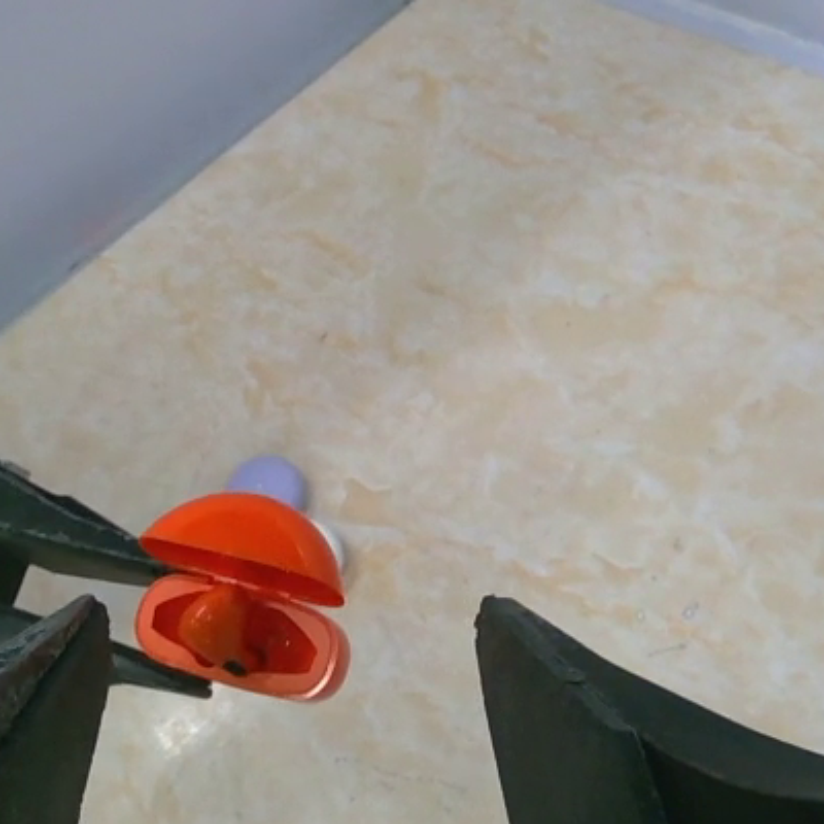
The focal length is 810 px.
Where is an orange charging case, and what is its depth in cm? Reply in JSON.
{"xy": [233, 623], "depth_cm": 17.3}
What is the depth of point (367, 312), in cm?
56.0
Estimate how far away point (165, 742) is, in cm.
44.7
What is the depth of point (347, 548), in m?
0.478
